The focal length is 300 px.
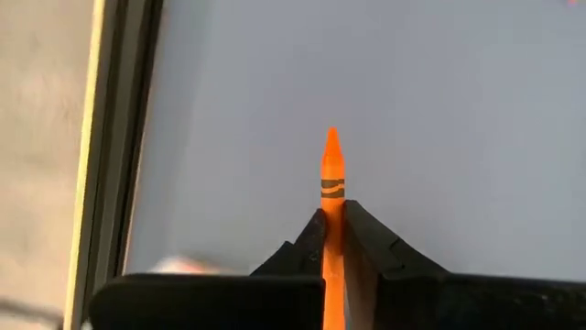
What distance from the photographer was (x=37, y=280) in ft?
0.736

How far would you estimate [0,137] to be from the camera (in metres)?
0.194

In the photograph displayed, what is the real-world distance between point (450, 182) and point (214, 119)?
0.149 metres

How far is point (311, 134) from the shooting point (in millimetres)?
178

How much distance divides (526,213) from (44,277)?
34.3cm

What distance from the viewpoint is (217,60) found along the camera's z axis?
0.550 ft

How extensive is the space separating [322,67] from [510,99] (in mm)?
109

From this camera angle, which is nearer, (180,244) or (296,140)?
(296,140)

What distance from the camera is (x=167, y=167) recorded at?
187 mm

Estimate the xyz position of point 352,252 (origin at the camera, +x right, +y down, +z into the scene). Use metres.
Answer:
(0.015, 0.022, 0.078)

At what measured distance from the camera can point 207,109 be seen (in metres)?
0.176

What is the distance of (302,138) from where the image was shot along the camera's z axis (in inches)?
7.03

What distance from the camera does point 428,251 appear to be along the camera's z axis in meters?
0.196

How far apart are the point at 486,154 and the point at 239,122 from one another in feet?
0.490

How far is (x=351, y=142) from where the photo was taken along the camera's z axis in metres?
0.178

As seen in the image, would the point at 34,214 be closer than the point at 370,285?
No

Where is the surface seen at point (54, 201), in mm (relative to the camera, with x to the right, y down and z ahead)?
(-169, 23, 205)

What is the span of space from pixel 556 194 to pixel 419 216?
0.084 metres

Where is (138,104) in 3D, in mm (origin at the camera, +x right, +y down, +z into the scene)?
(-90, -36, 170)

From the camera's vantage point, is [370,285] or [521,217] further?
[521,217]

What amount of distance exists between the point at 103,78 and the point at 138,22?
0.035 metres

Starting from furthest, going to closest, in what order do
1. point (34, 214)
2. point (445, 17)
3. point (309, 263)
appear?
point (34, 214)
point (445, 17)
point (309, 263)

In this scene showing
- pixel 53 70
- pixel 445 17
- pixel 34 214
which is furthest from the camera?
pixel 34 214
